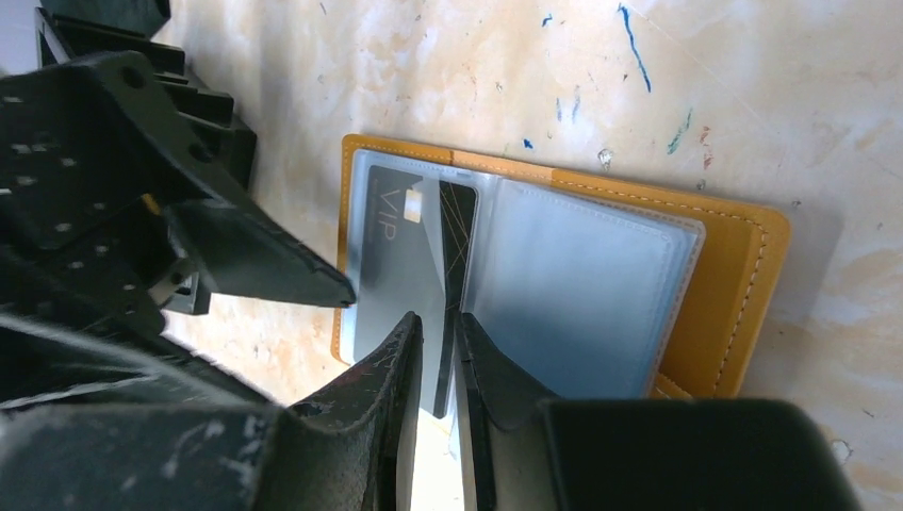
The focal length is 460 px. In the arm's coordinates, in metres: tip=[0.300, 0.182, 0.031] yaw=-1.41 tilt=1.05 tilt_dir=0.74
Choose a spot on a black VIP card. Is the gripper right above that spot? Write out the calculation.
Black VIP card: pixel (415, 250)
Going straight down, the gripper lands at: (477, 314)
Offset right in the picture: about -0.023 m
Offset up in the picture: about 0.022 m
Picture right, in the arm's axes = (cos(yaw), sin(yaw)) = (cos(-1.41), sin(-1.41)) = (0.160, -0.987)
Picture up, in the arm's axes = (-sin(yaw), cos(yaw)) = (0.987, 0.160)
Move = offset right * picture right + offset up * picture up = -0.023 * (0.160, -0.987) + 0.022 * (0.987, 0.160) = (0.018, 0.026) m
Target = tip + move = (0.300, 0.182) + (0.018, 0.026) = (0.318, 0.208) m
Distance to move = sqrt(0.018^2 + 0.026^2) = 0.032 m
Lined up (within 0.02 m)? 0.032 >= 0.02, so no
